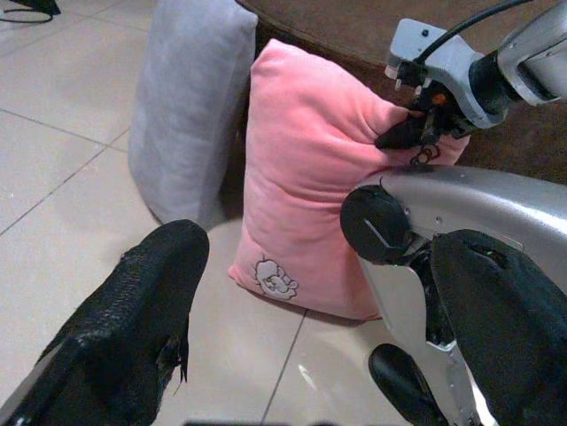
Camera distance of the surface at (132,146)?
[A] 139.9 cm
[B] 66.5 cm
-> B
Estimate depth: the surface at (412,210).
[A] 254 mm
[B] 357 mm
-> B
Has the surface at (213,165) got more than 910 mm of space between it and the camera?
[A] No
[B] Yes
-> A
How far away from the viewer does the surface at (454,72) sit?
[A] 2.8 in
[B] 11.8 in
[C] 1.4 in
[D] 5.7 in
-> B
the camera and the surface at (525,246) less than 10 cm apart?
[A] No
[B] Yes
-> A
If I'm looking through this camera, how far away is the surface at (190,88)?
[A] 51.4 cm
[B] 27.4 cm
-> A
